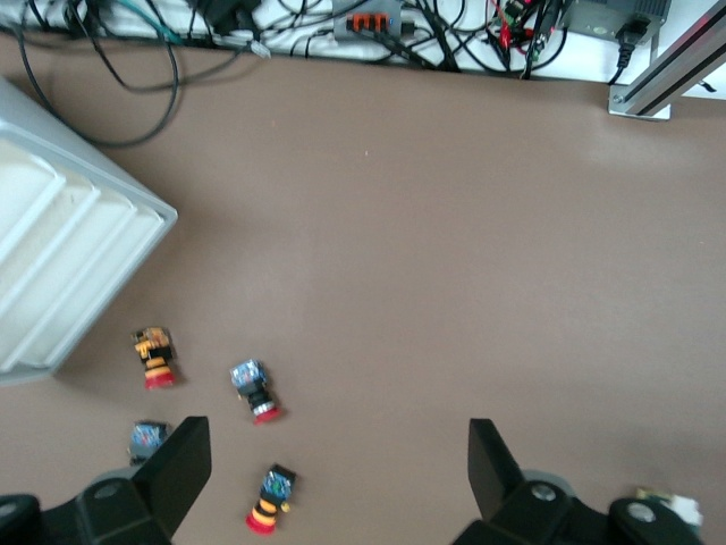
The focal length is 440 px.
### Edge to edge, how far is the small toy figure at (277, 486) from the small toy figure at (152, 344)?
17.0 centimeters

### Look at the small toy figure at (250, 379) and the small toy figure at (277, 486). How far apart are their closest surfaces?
5.6 centimeters

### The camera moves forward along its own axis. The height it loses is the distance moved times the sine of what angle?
83°

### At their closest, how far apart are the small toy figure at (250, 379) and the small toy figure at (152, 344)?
7.8 centimeters

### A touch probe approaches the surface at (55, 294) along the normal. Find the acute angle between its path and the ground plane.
5°

